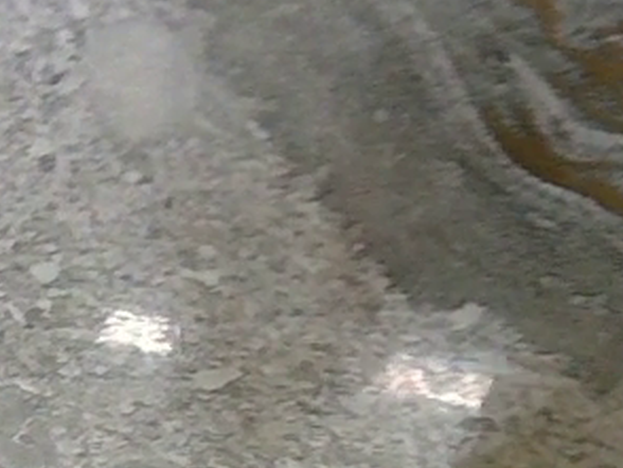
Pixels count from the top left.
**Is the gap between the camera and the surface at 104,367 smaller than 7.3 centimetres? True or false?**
false

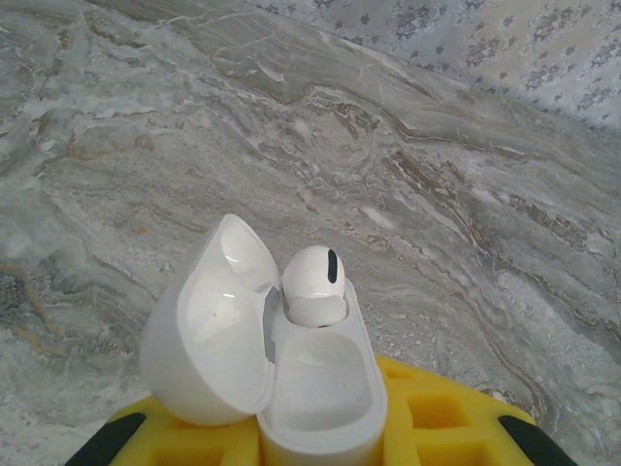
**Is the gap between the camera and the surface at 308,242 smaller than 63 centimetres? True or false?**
true

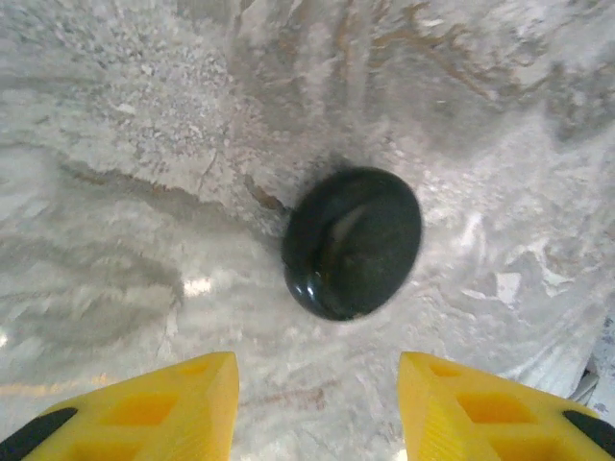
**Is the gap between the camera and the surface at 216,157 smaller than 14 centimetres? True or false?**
true

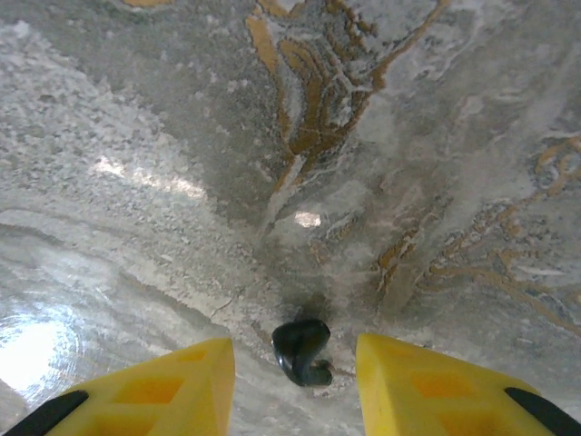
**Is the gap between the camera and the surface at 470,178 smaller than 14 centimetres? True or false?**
true

